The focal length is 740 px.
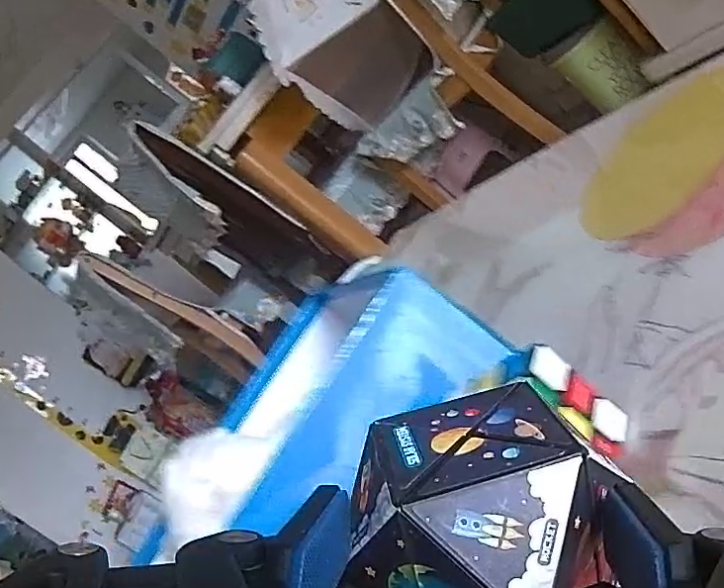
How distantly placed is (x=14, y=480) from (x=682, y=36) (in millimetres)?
3658

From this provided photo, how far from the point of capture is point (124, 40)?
15.064ft

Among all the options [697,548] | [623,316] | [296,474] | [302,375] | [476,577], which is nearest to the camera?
[697,548]

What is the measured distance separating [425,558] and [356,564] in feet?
0.052

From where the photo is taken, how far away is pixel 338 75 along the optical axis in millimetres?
1684

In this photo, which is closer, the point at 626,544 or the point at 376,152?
the point at 626,544

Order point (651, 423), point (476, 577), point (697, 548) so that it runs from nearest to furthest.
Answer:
point (697, 548), point (476, 577), point (651, 423)

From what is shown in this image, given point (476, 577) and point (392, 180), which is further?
point (392, 180)

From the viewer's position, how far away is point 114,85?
4.722 metres

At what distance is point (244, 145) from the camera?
183.0cm

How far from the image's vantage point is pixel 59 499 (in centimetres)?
360.4

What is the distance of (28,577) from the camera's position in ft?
0.268

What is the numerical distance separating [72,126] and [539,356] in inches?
191.62

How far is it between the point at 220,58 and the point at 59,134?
3.107m

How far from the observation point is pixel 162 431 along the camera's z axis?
12.191 feet

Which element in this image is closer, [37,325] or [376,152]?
[376,152]

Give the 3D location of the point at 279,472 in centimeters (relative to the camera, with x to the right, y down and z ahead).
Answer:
(-3.5, 7.2, 29.3)

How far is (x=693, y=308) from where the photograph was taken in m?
0.286

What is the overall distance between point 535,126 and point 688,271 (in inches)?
56.29

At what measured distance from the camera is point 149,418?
3.770 m

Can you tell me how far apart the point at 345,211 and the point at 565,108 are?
62.9 centimetres

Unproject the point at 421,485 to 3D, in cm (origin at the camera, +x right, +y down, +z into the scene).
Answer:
(1.1, 3.6, 13.5)

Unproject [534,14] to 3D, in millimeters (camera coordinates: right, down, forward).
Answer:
(385, -659, 1608)
